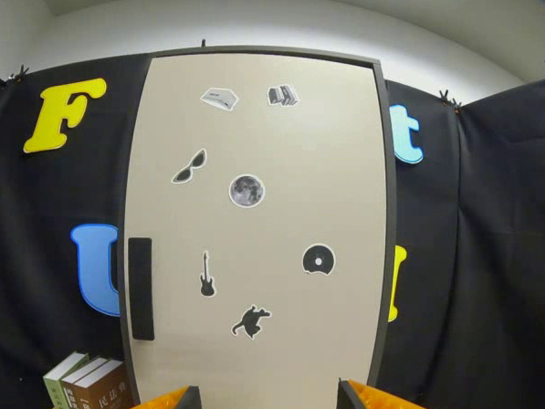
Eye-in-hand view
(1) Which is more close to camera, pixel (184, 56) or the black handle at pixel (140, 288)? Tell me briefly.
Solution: Going with the black handle at pixel (140, 288).
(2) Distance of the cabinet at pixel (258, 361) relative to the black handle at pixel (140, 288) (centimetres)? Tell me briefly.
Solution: 19.6 centimeters
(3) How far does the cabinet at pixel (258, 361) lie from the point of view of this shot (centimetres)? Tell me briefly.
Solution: Estimated at 34.7 centimeters.
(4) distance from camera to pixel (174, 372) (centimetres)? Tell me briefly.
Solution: Close to 33.3 centimeters.
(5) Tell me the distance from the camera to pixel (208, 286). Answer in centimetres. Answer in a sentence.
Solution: I'd estimate 35.6 centimeters.
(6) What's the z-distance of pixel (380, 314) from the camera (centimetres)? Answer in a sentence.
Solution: It's about 37.4 centimeters away.
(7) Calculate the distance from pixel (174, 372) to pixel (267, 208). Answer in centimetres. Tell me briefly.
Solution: Somewhere around 28.8 centimeters.
